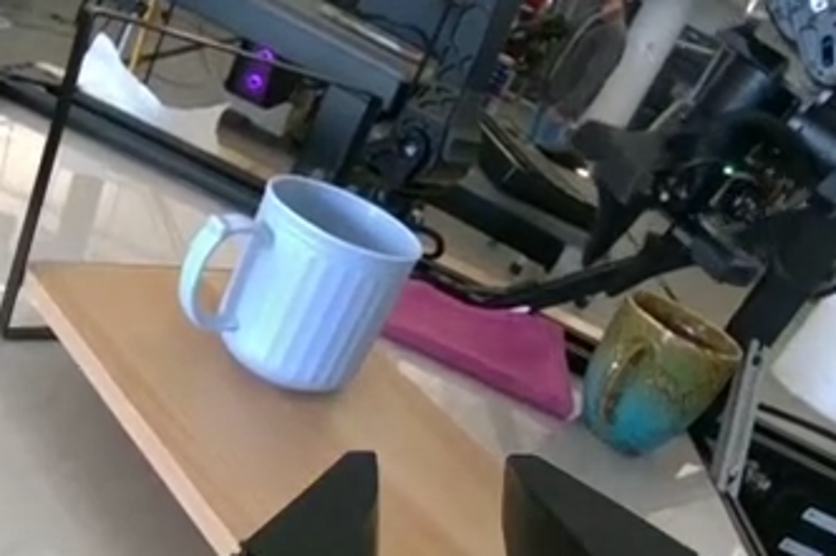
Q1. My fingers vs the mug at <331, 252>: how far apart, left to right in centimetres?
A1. 2.9 cm left

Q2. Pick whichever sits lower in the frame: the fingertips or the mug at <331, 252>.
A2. the fingertips

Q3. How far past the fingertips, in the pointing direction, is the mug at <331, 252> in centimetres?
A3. approximately 27.5 cm

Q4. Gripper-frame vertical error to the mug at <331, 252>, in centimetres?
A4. 3.4 cm down

